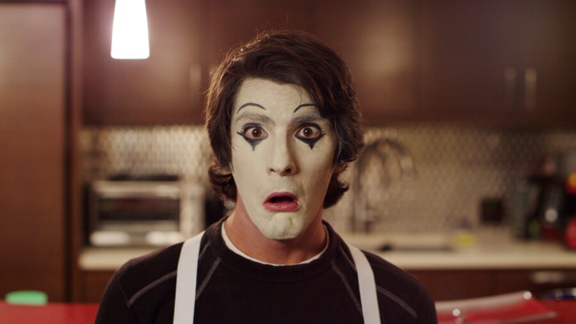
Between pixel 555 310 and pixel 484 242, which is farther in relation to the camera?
pixel 484 242

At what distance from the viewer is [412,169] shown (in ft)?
10.8

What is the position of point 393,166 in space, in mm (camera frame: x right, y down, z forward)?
(565, 22, 3252)

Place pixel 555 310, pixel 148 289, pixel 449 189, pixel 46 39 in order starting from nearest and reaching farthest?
pixel 148 289
pixel 555 310
pixel 46 39
pixel 449 189

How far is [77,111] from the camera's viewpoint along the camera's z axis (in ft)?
8.87

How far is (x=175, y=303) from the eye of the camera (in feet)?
3.36

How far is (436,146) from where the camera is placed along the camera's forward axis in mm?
3309

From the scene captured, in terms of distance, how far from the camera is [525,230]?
3111 millimetres

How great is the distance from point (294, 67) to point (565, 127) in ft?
7.67

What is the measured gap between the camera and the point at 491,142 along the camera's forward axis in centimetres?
332

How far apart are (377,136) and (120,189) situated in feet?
4.43

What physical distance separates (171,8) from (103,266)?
1.22 metres

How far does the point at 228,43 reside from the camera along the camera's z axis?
2.88 meters

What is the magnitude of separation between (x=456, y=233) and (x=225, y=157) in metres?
2.23

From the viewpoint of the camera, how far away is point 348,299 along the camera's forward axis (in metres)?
1.09

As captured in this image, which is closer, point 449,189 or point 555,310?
point 555,310

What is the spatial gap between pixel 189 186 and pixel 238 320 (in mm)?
1996

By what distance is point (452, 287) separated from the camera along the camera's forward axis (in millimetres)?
2721

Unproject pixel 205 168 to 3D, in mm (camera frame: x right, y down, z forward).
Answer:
(-437, 36, 3240)

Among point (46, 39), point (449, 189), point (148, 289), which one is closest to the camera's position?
point (148, 289)

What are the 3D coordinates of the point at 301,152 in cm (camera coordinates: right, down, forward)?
(2, -2, 105)

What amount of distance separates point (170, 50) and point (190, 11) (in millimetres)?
210

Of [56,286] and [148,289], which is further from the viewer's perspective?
[56,286]
